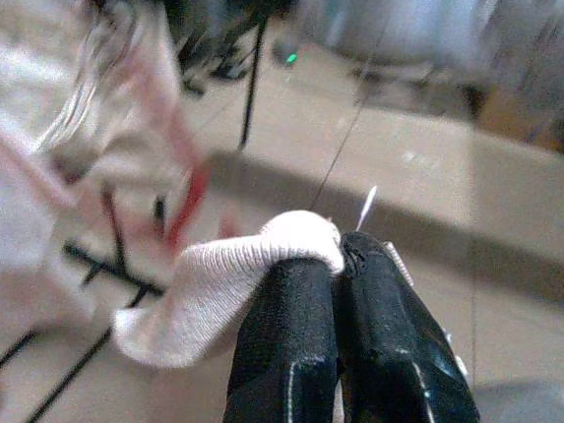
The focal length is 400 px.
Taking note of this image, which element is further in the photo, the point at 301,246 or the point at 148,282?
the point at 148,282

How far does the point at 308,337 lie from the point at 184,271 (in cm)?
3.5

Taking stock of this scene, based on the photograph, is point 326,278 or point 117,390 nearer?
point 326,278

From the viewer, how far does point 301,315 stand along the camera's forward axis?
2.50 inches

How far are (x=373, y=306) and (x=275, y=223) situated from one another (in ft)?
0.089

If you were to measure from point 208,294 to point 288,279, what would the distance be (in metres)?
0.021

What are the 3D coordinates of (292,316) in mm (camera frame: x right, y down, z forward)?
(2, 17, 64)

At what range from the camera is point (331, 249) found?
0.076m

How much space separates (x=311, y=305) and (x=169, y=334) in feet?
0.140

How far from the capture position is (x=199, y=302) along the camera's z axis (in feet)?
0.275

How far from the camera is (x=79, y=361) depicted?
846 mm

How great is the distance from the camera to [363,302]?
2.57 inches

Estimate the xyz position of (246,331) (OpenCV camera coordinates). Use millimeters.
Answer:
(-6, 20, 68)

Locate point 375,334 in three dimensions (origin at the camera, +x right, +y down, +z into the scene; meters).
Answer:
(0.014, 0.019, 0.060)

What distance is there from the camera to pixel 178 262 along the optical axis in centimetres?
8.8

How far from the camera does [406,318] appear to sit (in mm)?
63

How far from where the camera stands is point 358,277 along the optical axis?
71mm

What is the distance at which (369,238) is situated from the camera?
0.083 metres

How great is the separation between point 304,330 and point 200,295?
30 millimetres

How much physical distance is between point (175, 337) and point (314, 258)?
40 mm

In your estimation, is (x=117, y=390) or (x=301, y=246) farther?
(x=117, y=390)
